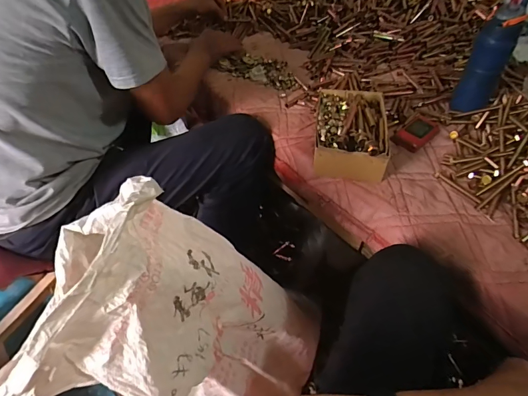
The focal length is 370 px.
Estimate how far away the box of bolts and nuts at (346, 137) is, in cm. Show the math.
Endpoints: (351, 90), (351, 180)
True size: about 17.3 cm
Apparent size = 180 - 90 = 90 px
Depth = focal length * true size / apparent size = 370 * 17.3 / 90 = 71.1 cm
